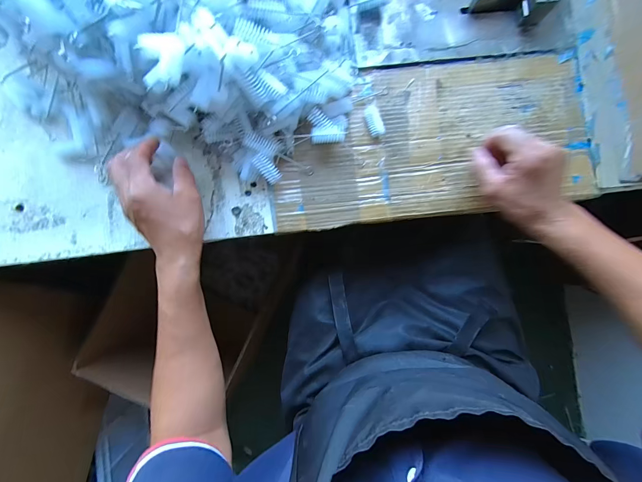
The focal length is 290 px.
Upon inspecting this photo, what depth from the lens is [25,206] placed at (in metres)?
0.39

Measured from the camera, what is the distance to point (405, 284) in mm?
486

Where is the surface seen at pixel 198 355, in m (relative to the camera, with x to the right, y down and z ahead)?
(-0.145, 0.135, 0.344)

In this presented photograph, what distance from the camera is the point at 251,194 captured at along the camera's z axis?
1.321 ft

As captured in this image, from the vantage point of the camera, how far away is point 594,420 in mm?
1014

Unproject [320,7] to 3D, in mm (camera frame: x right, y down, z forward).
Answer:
(0, -271, 338)

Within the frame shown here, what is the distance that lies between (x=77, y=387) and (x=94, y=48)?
0.67 meters

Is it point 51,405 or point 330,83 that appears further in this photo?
point 51,405

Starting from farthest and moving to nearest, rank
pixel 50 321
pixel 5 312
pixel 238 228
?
pixel 50 321
pixel 5 312
pixel 238 228

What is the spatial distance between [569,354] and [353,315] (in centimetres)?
106.7

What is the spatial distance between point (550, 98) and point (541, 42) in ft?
0.26

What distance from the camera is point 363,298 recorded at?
0.50 m

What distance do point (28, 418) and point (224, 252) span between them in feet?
1.90

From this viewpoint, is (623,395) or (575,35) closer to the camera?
(575,35)

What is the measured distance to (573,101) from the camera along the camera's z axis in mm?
415

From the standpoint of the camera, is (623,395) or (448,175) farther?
(623,395)

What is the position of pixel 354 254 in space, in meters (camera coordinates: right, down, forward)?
(0.058, 0.024, 0.505)

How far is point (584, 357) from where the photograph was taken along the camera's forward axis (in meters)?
1.02

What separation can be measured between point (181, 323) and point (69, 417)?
544 mm

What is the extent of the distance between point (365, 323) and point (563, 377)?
109.1 cm

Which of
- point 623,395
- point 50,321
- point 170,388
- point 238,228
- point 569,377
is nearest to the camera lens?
point 170,388

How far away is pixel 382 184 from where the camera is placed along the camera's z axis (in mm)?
404

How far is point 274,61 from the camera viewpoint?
0.33 metres
